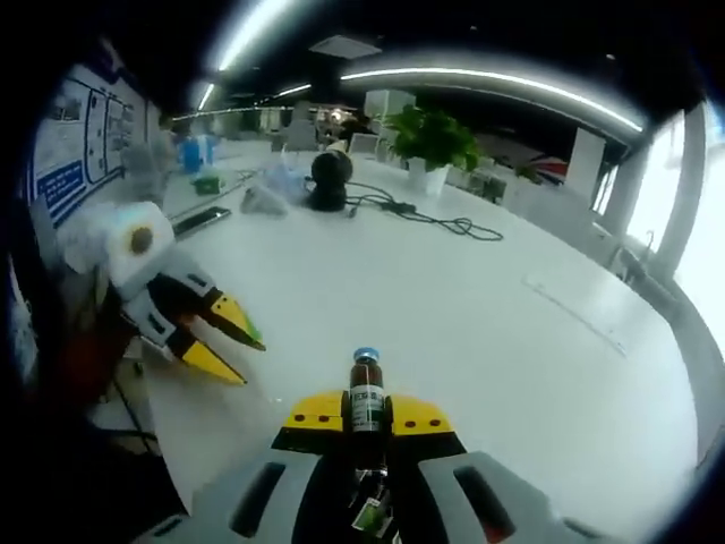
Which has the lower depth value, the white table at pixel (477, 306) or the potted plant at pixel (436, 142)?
the white table
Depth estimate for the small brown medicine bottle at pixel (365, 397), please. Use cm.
approximately 9.5 cm
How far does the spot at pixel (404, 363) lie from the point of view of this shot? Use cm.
approximately 22.6 cm
